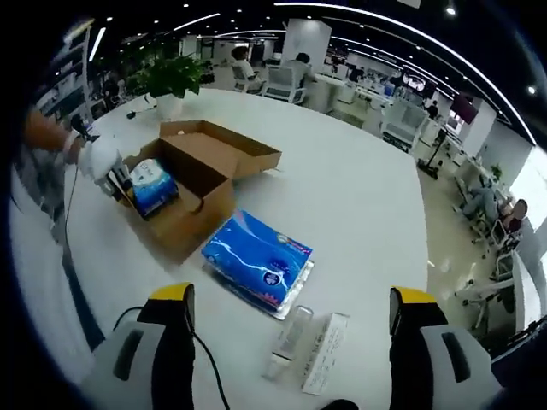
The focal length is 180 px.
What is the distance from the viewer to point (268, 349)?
20.2 centimetres

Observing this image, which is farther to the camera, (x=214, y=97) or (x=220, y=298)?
(x=214, y=97)

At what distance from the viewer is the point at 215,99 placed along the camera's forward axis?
2.841 ft

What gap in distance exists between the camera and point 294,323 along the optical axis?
21.1 centimetres

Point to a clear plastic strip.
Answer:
(286, 342)

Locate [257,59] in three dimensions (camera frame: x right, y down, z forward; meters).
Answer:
(-0.879, -4.783, 4.278)

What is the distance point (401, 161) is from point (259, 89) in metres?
2.524

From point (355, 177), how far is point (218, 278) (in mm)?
448

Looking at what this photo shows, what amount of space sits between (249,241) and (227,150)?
26.3 centimetres

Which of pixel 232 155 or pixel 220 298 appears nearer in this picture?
pixel 220 298

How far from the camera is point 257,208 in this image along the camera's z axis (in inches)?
14.64

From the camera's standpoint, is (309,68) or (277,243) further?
(309,68)

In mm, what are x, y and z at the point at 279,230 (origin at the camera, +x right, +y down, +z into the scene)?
(-10, 42, 345)

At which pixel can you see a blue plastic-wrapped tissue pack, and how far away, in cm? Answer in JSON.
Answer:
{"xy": [258, 259], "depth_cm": 22.8}

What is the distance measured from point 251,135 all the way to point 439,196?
10.885 feet

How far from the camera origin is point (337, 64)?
403.0cm

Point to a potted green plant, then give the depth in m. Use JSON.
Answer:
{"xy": [171, 81], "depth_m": 0.513}

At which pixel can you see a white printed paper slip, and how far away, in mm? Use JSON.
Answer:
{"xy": [324, 352], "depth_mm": 153}

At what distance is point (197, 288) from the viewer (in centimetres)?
24.5

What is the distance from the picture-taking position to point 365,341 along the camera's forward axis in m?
0.216

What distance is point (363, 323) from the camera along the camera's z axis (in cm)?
23.8
